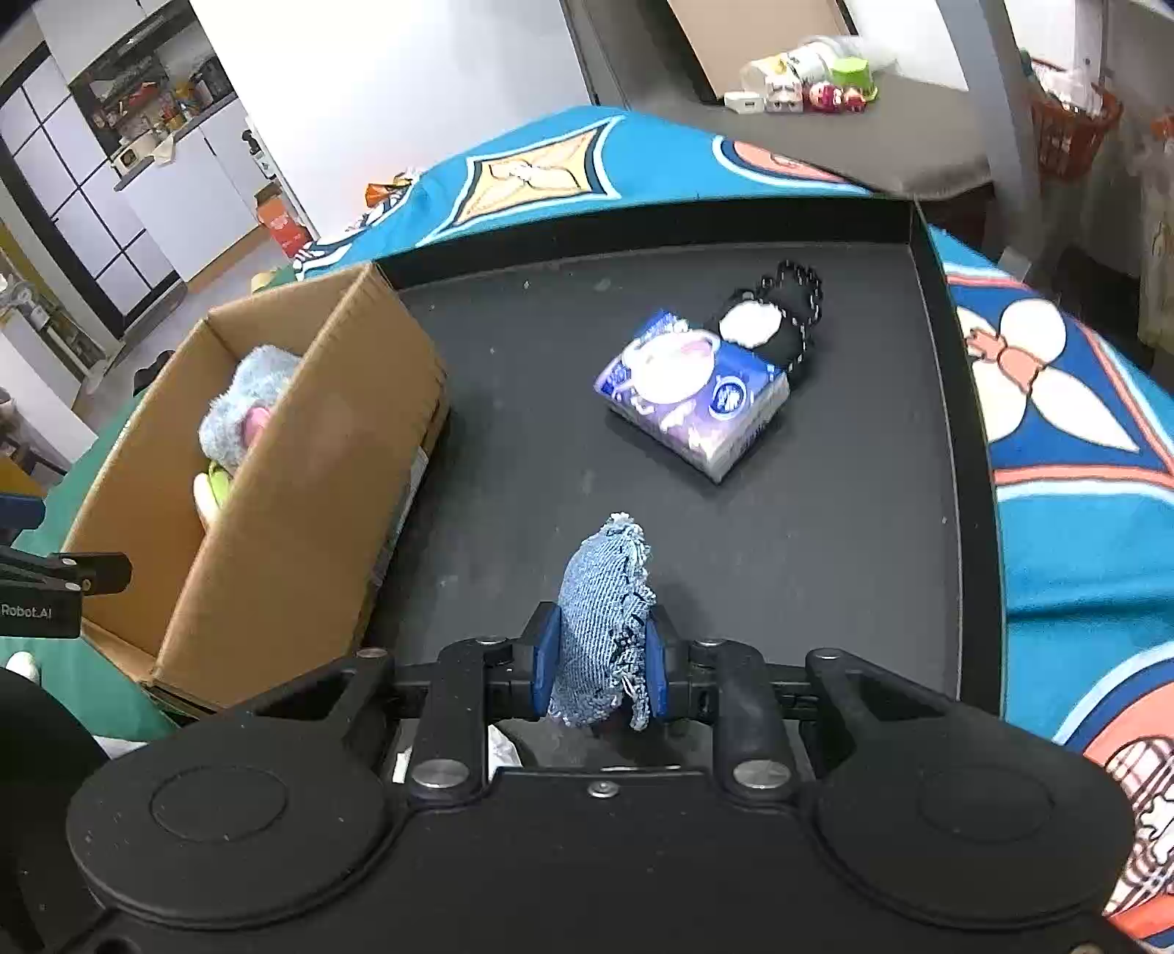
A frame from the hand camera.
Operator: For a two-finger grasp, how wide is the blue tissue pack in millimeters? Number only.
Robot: 52
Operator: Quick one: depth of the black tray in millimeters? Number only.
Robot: 199
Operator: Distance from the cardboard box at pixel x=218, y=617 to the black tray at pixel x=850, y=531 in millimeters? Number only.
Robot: 237
